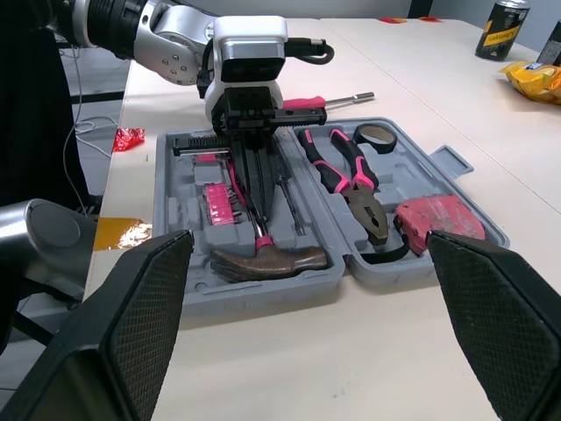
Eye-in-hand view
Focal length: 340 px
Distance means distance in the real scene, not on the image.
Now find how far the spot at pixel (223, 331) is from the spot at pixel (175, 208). 10.6 cm
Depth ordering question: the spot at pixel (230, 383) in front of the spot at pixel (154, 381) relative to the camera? no
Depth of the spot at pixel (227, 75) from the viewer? 23.6 cm
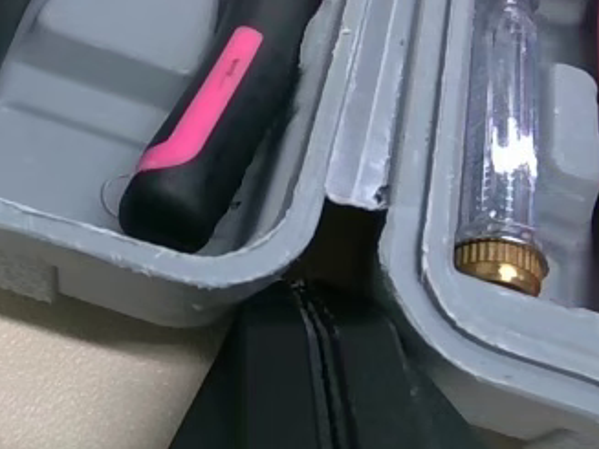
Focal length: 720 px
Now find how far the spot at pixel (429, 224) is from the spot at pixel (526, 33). 4.8 cm
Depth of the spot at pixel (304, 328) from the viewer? 7.5 cm
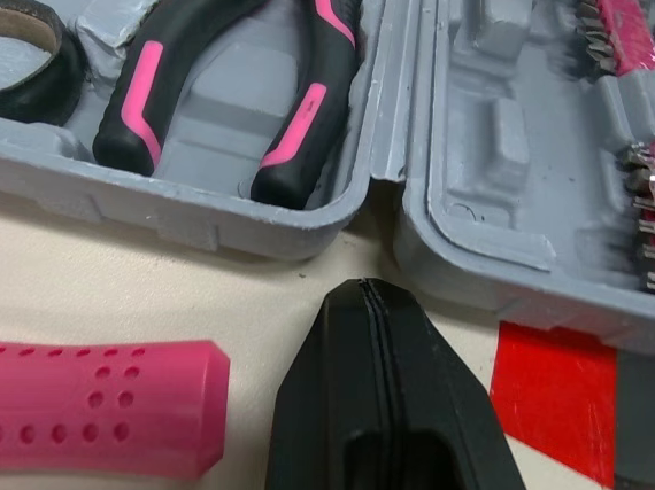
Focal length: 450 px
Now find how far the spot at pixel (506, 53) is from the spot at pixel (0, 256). 14.0 cm
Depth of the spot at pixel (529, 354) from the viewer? 9.8 cm
